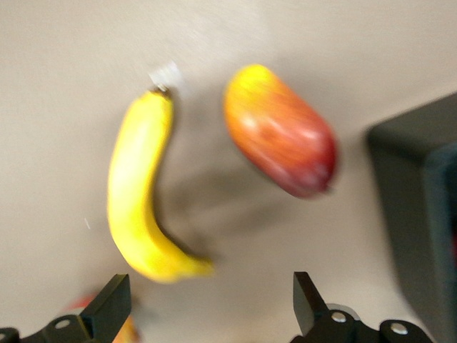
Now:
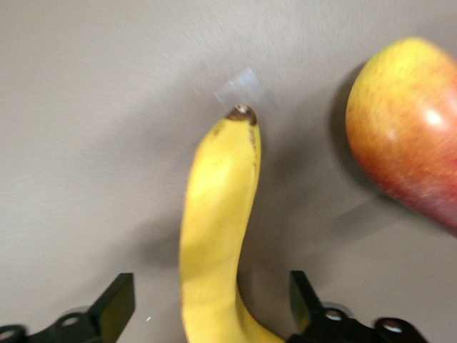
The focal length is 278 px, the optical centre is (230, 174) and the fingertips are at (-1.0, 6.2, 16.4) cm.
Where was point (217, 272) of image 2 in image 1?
[133, 181]
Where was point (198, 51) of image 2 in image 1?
[140, 44]
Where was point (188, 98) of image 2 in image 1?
[130, 74]
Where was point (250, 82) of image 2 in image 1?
[172, 70]
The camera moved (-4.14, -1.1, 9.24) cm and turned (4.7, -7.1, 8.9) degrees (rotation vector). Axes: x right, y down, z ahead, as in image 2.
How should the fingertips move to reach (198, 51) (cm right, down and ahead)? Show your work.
Same point in image 1: (140, 44)
Lens distortion: small
Without the rotation = (140, 44) rotated by (-4.7, 7.1, -8.9) degrees = (163, 86)
Shift in x = 163 - 198 = -35 px
Pixels from centre = 163 - 230 = -67 px
Depth = (focal length × move right - pixels from centre × move ahead) / shift = (278 × (-4.14) - (-67) × 9.24) / (-35) = (-1150.92 - (-619.08)) / (-35) = -531.84 / (-35) = 15.2 cm
Right of the camera = (x - centre x) × depth / focal length = (198 - 230) × 15.2 / 278 = -1.7 cm
Down from the camera = (y - centre y) × depth / focal length = (51 - 174) × 15.2 / 278 = -6.7 cm
From the fingertips = (right, down, depth) - fingertips = (-1.7, -6.7, 15.2) - (-1.0, 6.2, 16.4) = (-0.7, -12.9, -1.2) cm
Would the fingertips close on that exact spot? no
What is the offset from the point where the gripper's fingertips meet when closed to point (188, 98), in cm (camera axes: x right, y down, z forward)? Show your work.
Same point in image 1: (130, 74)
Lens distortion: small
Without the rotation = (130, 74) rotated by (-4.7, 7.1, -8.9) degrees = (158, 115)
Shift in x = 158 - 188 = -30 px
Pixels from centre = 158 - 230 = -72 px
Depth = (focal length × move right - pixels from centre × move ahead) / shift = (278 × (-4.14) - (-72) × 9.24) / (-30) = (-1150.92 - (-665.28)) / (-30) = -485.64 / (-30) = 16.2 cm
Right of the camera = (x - centre x) × depth / focal length = (188 - 230) × 16.2 / 278 = -2.4 cm
Down from the camera = (y - centre y) × depth / focal length = (98 - 174) × 16.2 / 278 = -4.4 cm
From the fingertips = (right, down, depth) - fingertips = (-2.4, -4.4, 16.2) - (-1.0, 6.2, 16.4) = (-1.4, -10.6, -0.2) cm
Would the fingertips close on that exact spot? no
